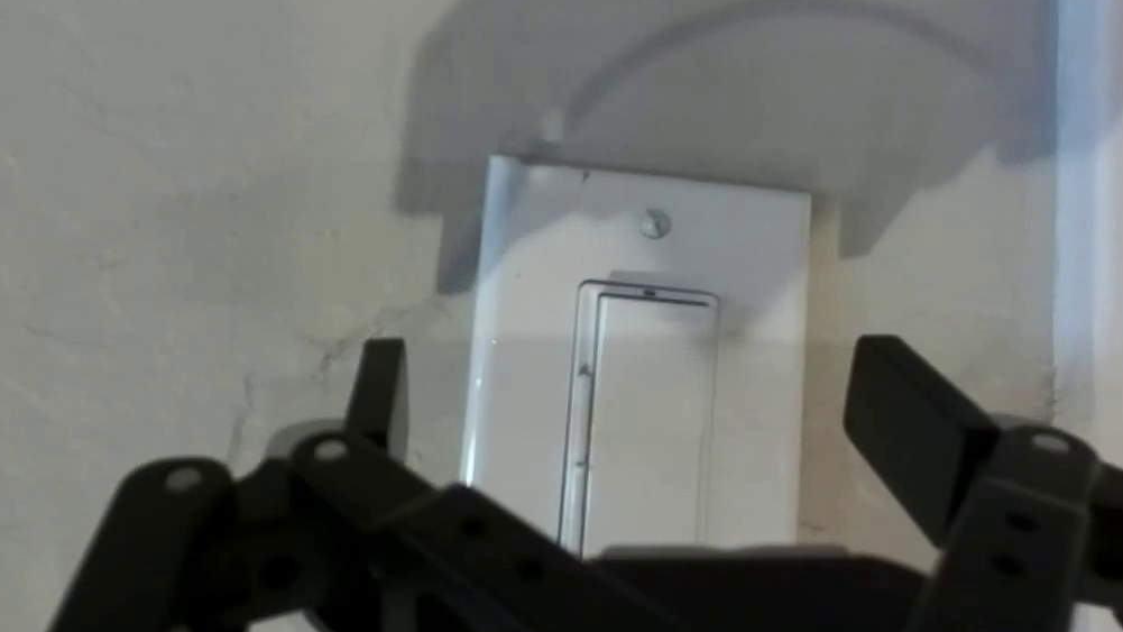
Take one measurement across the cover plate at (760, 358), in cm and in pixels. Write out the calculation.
Actual size ≈ 7.8 cm
Edges: (471, 351), (805, 373)
Size in pixels = √((805 - 471)² + (373 - 351)²) = 335 px
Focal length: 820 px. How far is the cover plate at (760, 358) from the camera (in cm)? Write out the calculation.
Distance from the camera = focal length × actual size / size in pixels = 820 × 7.8 / 335 = 19.1 cm
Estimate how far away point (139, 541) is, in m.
0.095
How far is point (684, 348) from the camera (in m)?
0.185
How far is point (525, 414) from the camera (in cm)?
18.3
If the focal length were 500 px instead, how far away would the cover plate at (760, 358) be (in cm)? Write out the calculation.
Distance from the camera = focal length × actual size / size in pixels = 500 × 7.8 / 335 = 11.6 cm
